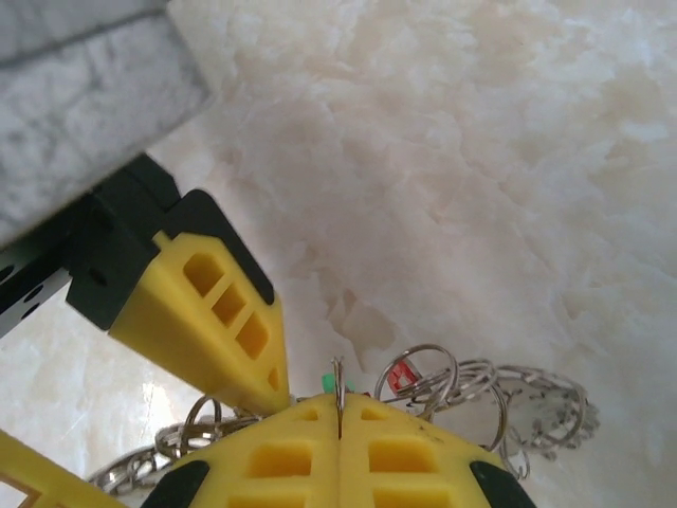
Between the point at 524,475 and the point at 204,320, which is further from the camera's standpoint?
the point at 524,475

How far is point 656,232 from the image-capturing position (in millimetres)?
222

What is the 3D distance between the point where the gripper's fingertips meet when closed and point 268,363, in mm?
33

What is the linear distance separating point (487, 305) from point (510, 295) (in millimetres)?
14

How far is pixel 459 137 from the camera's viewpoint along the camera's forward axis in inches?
10.40

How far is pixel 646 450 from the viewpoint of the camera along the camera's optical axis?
18.5 centimetres

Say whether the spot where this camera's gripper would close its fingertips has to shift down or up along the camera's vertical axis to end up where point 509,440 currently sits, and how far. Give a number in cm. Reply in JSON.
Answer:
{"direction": "down", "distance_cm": 4.8}

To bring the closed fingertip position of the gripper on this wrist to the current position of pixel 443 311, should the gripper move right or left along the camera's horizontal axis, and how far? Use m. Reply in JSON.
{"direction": "right", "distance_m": 0.056}

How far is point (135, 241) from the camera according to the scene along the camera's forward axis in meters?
0.093

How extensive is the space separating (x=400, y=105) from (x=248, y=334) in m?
0.215

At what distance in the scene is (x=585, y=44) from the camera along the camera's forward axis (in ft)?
0.910

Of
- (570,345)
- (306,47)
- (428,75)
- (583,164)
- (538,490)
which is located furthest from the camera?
(306,47)

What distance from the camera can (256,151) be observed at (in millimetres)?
284

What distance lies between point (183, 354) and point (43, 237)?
4.6cm

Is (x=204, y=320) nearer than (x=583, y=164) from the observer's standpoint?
Yes

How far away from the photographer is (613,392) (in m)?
0.196

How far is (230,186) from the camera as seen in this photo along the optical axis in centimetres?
27.6

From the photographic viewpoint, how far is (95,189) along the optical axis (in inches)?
3.48

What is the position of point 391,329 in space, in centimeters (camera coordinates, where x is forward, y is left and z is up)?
(22.3, -2.8, -3.8)

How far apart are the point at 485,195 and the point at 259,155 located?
0.149m

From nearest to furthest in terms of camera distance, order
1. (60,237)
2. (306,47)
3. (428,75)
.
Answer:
(60,237) < (428,75) < (306,47)

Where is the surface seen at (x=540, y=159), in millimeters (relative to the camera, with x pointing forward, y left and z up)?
(250, -121, 60)

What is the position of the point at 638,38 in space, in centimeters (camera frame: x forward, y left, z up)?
(27.3, -19.8, 14.6)

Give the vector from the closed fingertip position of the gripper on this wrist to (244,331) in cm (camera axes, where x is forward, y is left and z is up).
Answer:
(2.7, 2.8, 1.4)

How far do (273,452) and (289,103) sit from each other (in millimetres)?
269

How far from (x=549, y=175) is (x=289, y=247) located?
16.0cm

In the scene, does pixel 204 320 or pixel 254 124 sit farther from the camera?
pixel 254 124
